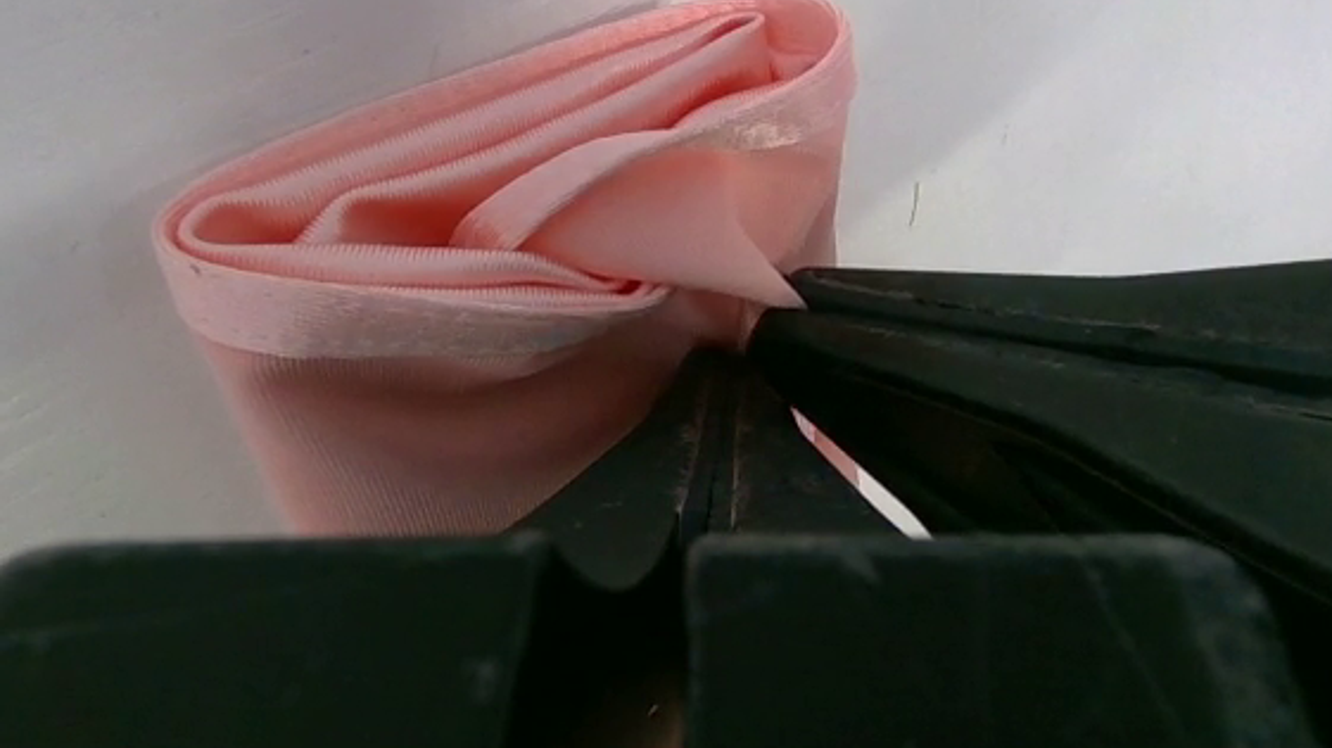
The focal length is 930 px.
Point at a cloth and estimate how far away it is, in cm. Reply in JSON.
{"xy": [445, 288], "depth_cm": 10.5}
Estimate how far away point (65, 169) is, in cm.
9.3
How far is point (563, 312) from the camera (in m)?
0.109
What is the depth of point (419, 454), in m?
0.114
